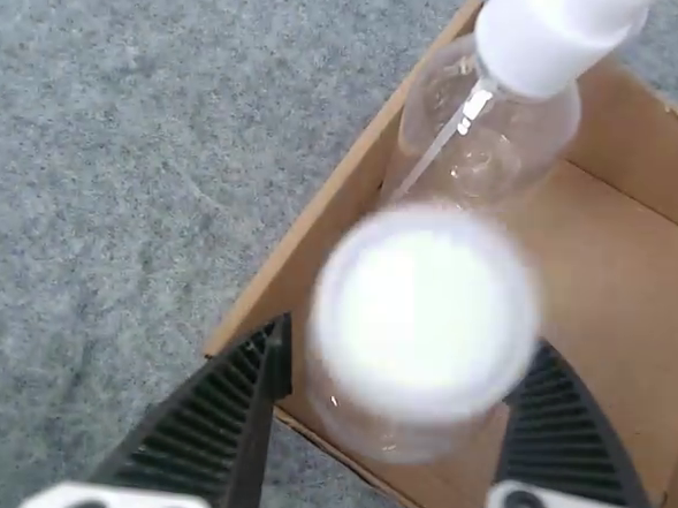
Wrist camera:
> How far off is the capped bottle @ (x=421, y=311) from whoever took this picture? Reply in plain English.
Looking through the camera, the capped bottle @ (x=421, y=311) is about 108 millimeters away.
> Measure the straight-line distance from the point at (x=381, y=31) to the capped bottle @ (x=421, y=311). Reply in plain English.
The real-world distance between the point at (x=381, y=31) and the capped bottle @ (x=421, y=311) is approximately 181 millimeters.
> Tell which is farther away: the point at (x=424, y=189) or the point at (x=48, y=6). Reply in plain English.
Comparing the point at (x=48, y=6) and the point at (x=424, y=189), the more distant object is the point at (x=48, y=6).
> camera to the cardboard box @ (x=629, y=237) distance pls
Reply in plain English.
The camera sees the cardboard box @ (x=629, y=237) at a depth of 209 millimeters.
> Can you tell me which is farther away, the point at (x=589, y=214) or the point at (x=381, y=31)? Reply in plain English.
Of the point at (x=589, y=214) and the point at (x=381, y=31), the more remote from the camera is the point at (x=381, y=31).
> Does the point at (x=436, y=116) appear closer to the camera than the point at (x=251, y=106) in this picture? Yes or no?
yes
